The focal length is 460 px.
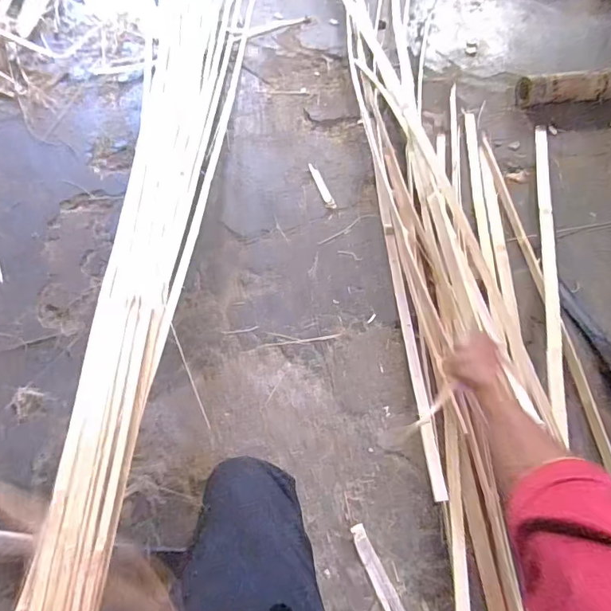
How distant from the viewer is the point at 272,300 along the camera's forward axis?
0.909m

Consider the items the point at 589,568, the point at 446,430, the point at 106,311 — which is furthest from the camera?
the point at 446,430

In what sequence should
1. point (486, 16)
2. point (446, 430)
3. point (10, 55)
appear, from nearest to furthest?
point (446, 430)
point (10, 55)
point (486, 16)

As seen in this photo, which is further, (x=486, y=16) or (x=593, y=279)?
(x=486, y=16)

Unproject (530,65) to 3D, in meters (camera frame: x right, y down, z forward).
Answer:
(0.634, -0.675, 1.282)

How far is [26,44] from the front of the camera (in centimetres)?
120.7

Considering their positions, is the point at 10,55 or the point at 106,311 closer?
the point at 106,311

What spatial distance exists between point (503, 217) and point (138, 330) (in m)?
0.799

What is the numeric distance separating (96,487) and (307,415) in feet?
1.270

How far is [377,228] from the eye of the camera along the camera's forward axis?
39.51 inches

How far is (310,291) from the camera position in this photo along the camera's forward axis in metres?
0.923

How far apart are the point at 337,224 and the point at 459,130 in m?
0.425

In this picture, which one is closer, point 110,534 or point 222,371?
point 110,534

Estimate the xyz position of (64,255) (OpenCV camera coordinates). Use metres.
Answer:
(-0.488, -0.102, 0.933)

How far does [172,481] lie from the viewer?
74.0cm

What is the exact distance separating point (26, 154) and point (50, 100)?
181 millimetres

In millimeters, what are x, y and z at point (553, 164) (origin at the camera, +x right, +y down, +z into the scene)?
(597, -341, 1109)

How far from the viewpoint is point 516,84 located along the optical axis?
1.204m

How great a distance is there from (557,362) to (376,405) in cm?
33.4

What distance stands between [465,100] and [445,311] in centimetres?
70.3

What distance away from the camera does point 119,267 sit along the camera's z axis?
2.370 ft

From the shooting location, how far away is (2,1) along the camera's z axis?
4.118ft

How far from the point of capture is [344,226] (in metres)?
1.003
